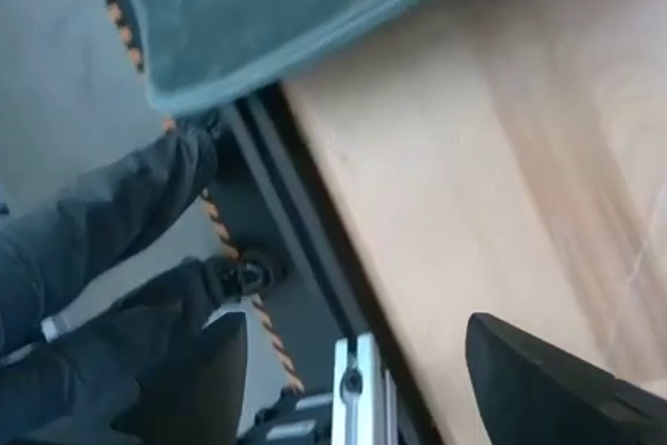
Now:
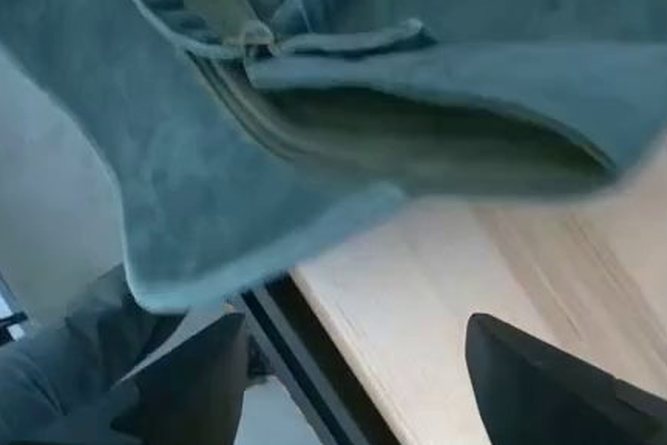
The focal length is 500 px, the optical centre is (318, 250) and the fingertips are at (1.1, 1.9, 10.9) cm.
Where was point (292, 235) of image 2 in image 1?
[317, 30]
